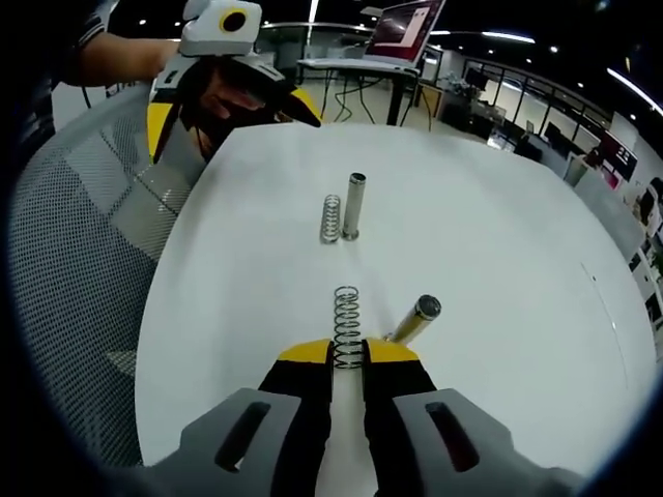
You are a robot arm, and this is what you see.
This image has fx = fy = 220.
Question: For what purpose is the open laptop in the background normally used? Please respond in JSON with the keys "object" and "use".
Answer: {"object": "laptop", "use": "computing tasks such as running software and viewing information"}

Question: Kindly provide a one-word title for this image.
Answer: Gripping

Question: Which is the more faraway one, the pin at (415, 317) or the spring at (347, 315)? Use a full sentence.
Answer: Given the pin at (415, 317) and the spring at (347, 315), the farther one from the lens is the spring.

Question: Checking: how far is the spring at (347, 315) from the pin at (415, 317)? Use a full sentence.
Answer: The segment joining the spring at (347, 315) and the pin at (415, 317) has a length of 5.9 centimeters.

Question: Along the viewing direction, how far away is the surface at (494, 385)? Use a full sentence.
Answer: The camera's distance to the surface at (494, 385) comes out to 10.1 centimeters.

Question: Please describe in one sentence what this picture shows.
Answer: A gripper with yellow-tipped jaws reaches towards a metal coil on a white table, with another coil, two metal pins and a second, hand-held gripper also in view in an office.

